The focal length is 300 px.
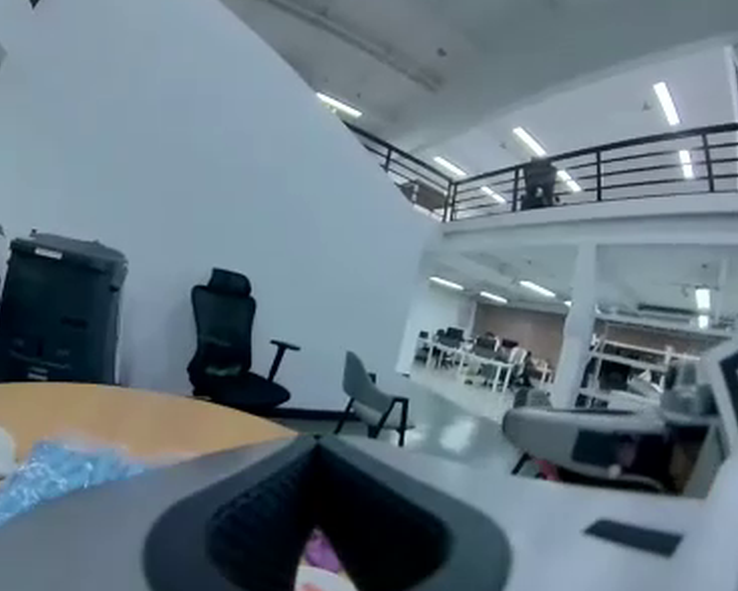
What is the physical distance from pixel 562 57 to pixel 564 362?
3.966m

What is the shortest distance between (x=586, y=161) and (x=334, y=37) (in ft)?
14.214

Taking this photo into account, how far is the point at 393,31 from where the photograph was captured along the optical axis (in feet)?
12.551

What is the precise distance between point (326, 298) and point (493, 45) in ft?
14.484

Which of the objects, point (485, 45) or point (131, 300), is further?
point (485, 45)

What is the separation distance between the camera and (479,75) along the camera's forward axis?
4.156m

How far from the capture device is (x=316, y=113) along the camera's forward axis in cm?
227.7

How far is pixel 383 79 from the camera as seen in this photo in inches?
182.84

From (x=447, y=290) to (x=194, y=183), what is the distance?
5342mm

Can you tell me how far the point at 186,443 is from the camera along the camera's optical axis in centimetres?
50.0

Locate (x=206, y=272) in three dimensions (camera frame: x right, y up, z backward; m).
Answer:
(-1.123, 0.159, -1.905)

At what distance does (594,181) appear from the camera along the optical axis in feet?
12.525

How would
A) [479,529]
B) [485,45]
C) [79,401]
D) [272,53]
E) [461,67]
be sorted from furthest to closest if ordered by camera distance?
1. [461,67]
2. [485,45]
3. [272,53]
4. [79,401]
5. [479,529]

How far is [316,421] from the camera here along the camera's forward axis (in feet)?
8.472

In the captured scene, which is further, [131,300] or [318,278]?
[318,278]

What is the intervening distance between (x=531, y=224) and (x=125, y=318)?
175.88 inches

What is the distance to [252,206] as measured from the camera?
2052mm

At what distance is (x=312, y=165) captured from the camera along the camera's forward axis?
7.553ft

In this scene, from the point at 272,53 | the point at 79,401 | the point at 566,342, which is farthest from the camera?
the point at 566,342

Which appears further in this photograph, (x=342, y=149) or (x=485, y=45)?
(x=485, y=45)

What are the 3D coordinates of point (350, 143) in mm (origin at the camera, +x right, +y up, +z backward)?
(-131, 1331, -2487)

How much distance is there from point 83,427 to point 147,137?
202.3 centimetres

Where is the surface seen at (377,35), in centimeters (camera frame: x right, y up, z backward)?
(27.1, 411.9, -395.0)
